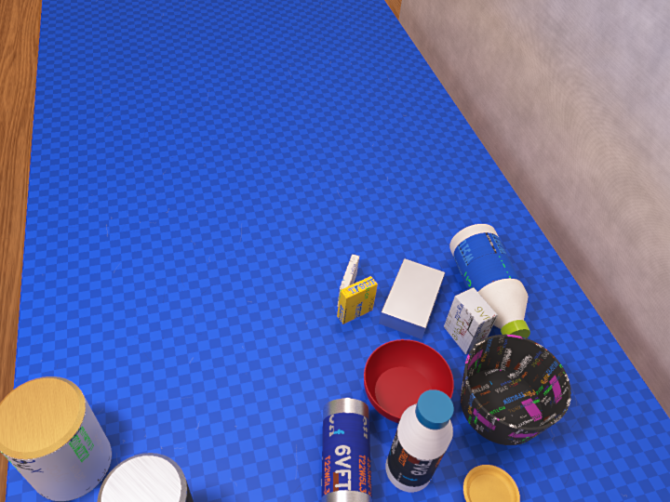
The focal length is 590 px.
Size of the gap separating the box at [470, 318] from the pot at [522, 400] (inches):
0.6 inches
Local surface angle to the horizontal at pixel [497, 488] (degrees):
0°
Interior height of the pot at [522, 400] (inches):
2.2 inches
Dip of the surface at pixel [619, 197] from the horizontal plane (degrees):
90°
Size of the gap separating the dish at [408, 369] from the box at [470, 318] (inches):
1.8 inches
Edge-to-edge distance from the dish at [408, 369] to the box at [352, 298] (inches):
2.4 inches
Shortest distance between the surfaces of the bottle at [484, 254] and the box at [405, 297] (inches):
0.8 inches
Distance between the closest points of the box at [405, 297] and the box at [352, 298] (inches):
0.5 inches
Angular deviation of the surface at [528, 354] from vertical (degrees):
9°
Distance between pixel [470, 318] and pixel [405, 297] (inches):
3.4 inches
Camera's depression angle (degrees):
49°
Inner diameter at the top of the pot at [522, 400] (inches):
4.1 inches
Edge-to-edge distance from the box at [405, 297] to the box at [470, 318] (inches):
0.8 inches
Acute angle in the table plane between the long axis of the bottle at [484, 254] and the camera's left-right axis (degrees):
79°
